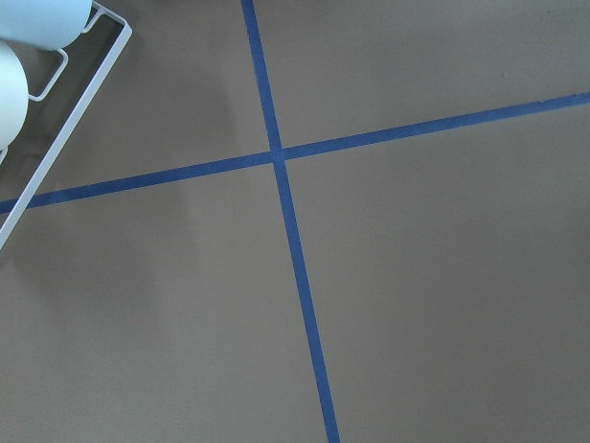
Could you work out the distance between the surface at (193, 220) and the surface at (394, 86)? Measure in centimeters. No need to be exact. roughly 21 cm
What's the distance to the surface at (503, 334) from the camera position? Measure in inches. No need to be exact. roughly 15 in
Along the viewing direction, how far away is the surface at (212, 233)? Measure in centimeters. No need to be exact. roughly 38 cm
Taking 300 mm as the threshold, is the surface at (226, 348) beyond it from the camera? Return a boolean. true
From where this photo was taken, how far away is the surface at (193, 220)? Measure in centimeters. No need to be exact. roughly 38 cm
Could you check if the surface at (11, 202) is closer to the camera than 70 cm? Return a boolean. true
